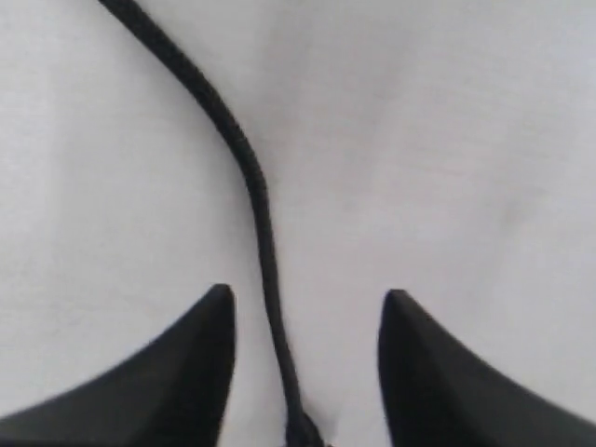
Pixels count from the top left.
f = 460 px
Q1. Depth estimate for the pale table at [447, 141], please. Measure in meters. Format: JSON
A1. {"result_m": 0.173}

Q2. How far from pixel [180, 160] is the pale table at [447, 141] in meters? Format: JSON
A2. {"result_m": 0.098}

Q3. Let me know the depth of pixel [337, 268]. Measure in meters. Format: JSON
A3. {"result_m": 0.187}

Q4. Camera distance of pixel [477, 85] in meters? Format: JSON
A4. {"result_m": 0.165}

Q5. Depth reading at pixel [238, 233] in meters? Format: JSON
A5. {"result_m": 0.169}

